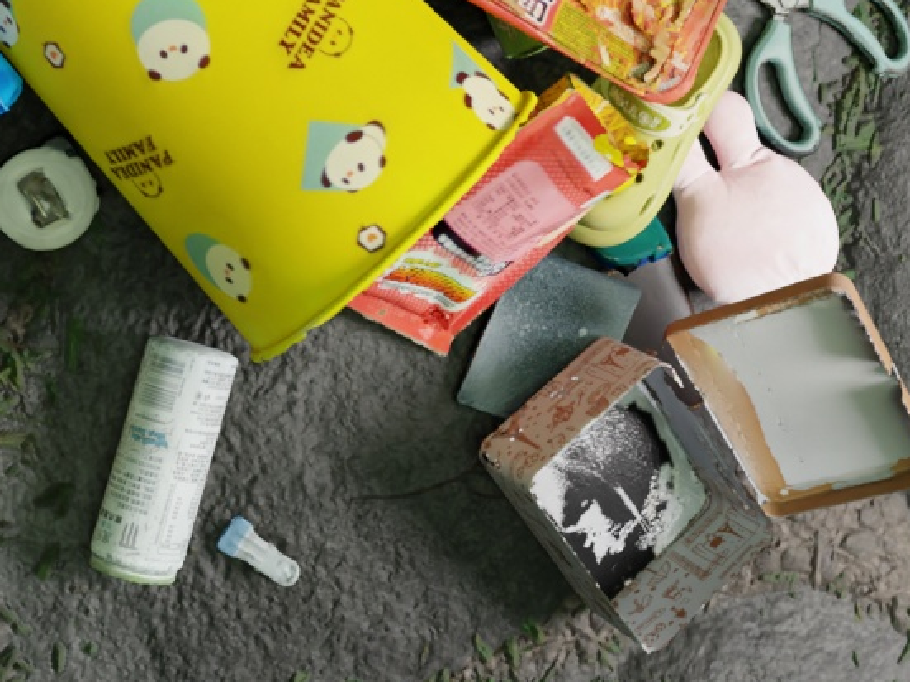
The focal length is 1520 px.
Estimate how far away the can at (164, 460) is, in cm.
94.5
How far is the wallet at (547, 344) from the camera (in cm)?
104.2
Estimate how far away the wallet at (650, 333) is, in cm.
107.4
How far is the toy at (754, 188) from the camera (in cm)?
107.9
